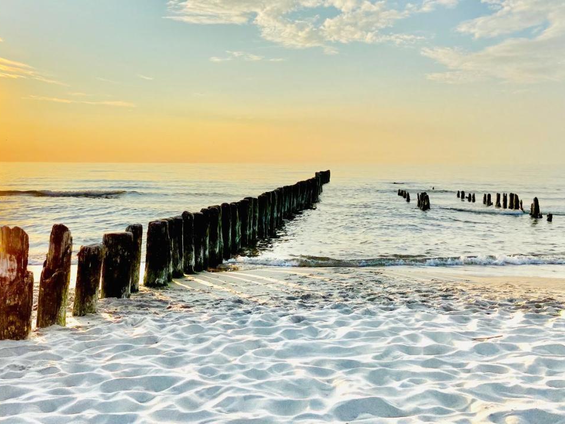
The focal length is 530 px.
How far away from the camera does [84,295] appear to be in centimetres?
592

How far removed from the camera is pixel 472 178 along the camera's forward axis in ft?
242

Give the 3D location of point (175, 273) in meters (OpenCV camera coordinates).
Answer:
(-1.75, 1.01, 8.55)

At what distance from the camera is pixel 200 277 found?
8.90 m

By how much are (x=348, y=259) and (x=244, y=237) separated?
263cm

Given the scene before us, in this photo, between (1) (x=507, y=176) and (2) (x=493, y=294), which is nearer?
(2) (x=493, y=294)

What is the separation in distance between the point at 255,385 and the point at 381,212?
20.9 metres

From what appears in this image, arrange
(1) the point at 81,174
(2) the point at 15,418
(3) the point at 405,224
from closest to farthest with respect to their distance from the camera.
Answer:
(2) the point at 15,418 → (3) the point at 405,224 → (1) the point at 81,174

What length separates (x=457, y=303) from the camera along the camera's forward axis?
22.5ft

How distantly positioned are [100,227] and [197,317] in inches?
559

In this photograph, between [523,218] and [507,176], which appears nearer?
[523,218]

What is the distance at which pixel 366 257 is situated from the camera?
12.1 m

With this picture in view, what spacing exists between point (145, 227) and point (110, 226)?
1.56 metres

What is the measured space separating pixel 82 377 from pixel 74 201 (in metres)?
28.3

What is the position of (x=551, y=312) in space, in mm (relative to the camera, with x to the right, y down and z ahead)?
(3188, 1193, 6350)

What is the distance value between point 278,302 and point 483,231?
1314 cm

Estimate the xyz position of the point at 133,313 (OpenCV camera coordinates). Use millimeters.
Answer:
(-1750, 1191, 6104)

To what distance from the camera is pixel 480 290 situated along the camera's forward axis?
8.07 m

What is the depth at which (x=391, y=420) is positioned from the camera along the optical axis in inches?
133

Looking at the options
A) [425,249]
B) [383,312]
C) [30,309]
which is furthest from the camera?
[425,249]

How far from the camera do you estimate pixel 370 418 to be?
341cm

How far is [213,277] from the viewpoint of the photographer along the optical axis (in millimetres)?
9035

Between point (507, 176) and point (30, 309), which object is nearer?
point (30, 309)
